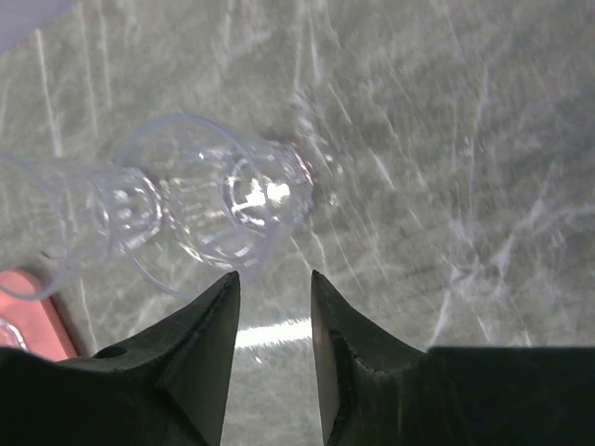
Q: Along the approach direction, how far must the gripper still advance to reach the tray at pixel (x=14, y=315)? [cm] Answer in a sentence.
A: To be level with the tray at pixel (x=14, y=315), the gripper must still advance 9.3 centimetres.
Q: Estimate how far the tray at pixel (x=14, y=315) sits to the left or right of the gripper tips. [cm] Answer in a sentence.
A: Taken left-right from the claw, the tray at pixel (x=14, y=315) is located 25.9 centimetres to the left.
